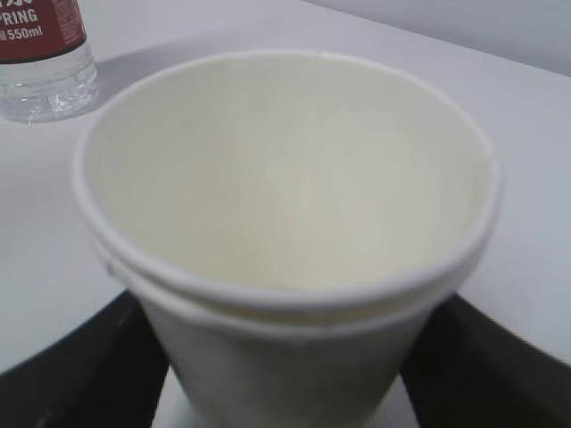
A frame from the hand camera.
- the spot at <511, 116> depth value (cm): 26.8
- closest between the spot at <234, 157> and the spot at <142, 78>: spot at <234, 157>
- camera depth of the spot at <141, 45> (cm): 36.1
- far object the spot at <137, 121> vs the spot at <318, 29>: spot at <318, 29>
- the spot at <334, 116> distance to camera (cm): 11.2
